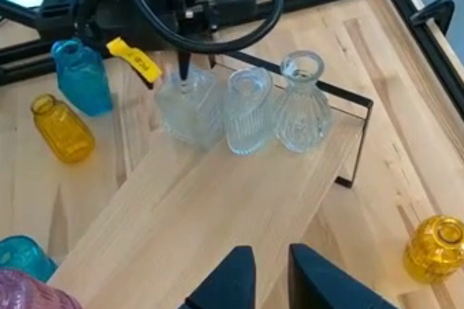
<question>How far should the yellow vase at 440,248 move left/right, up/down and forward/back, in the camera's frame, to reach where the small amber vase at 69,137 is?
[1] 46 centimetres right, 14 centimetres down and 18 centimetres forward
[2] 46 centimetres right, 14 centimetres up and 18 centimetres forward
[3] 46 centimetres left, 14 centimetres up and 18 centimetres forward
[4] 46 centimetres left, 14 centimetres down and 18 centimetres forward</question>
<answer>3</answer>
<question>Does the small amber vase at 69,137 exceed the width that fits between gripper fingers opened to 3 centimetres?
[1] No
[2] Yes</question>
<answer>2</answer>
